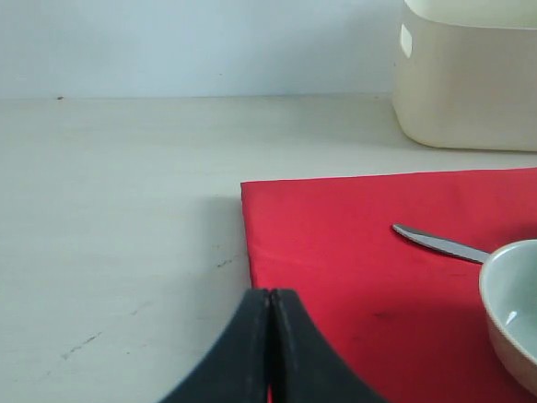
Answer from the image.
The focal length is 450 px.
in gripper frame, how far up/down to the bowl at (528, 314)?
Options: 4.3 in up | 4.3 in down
4.3 in down

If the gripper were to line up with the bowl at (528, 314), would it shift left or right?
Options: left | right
right

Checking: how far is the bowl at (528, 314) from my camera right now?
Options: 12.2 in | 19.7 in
12.2 in

